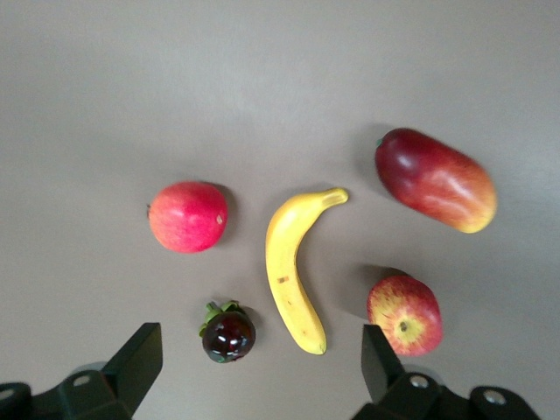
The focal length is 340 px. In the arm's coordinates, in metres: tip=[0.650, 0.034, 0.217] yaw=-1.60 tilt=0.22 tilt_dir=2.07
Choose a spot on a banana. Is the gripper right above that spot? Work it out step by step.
Banana: pixel (298, 213)
Going straight down, the gripper lands at: (310, 232)
Error right in the picture ≈ -0.007 m
Error up in the picture ≈ 0.028 m
Picture right, in the arm's axes = (cos(yaw), sin(yaw)) = (cos(-1.60), sin(-1.60)) = (-0.029, -1.000)
Picture up, in the arm's axes = (-sin(yaw), cos(yaw)) = (1.000, -0.029)
Move = error right × picture right + error up × picture up = -0.007 × (-0.029, -1.000) + 0.028 × (1.000, -0.029) = (0.028, 0.006) m
New position = tip + move = (0.650, 0.034) + (0.028, 0.006) = (0.678, 0.040) m
Distance to move = √(0.028² + 0.006²) = 0.029 m
Lined up (within 0.02 m)? 0.029 ≥ 0.02, so no
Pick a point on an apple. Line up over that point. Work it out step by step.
Apple: pixel (403, 306)
Going straight down, the gripper lands at: (310, 232)
Error right in the picture ≈ 0.094 m
Error up in the picture ≈ -0.053 m
Picture right, in the arm's axes = (cos(yaw), sin(yaw)) = (cos(-1.60), sin(-1.60)) = (-0.029, -1.000)
Picture up, in the arm's axes = (-sin(yaw), cos(yaw)) = (1.000, -0.029)
Move = error right × picture right + error up × picture up = 0.094 × (-0.029, -1.000) + (-0.053) × (1.000, -0.029) = (-0.056, -0.092) m
New position = tip + move = (0.650, 0.034) + (-0.056, -0.092) = (0.594, -0.058) m
Distance to move = √((-0.056)² + (-0.092)²) = 0.108 m
Lined up before moving (within 0.02 m)? 0.108 ≥ 0.02, so no
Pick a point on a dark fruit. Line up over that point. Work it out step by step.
Dark fruit: pixel (228, 330)
Going straight down, the gripper lands at: (310, 232)
Error right in the picture ≈ -0.086 m
Error up in the picture ≈ -0.106 m
Picture right, in the arm's axes = (cos(yaw), sin(yaw)) = (cos(-1.60), sin(-1.60)) = (-0.029, -1.000)
Picture up, in the arm's axes = (-sin(yaw), cos(yaw)) = (1.000, -0.029)
Move = error right × picture right + error up × picture up = -0.086 × (-0.029, -1.000) + (-0.106) × (1.000, -0.029) = (-0.104, 0.089) m
New position = tip + move = (0.650, 0.034) + (-0.104, 0.089) = (0.546, 0.123) m
Distance to move = √((-0.104)² + 0.089²) = 0.137 m
Lined up before moving (within 0.02 m)? 0.137 ≥ 0.02, so no
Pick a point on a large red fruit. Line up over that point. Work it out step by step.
Large red fruit: pixel (430, 177)
Going straight down, the gripper lands at: (310, 232)
Error right in the picture ≈ 0.108 m
Error up in the picture ≈ 0.066 m
Picture right, in the arm's axes = (cos(yaw), sin(yaw)) = (cos(-1.60), sin(-1.60)) = (-0.029, -1.000)
Picture up, in the arm's axes = (-sin(yaw), cos(yaw)) = (1.000, -0.029)
Move = error right × picture right + error up × picture up = 0.108 × (-0.029, -1.000) + 0.066 × (1.000, -0.029) = (0.063, -0.110) m
New position = tip + move = (0.650, 0.034) + (0.063, -0.110) = (0.713, -0.076) m
Distance to move = √(0.063² + (-0.110)²) = 0.127 m
Lined up before moving (within 0.02 m)? 0.127 ≥ 0.02, so no
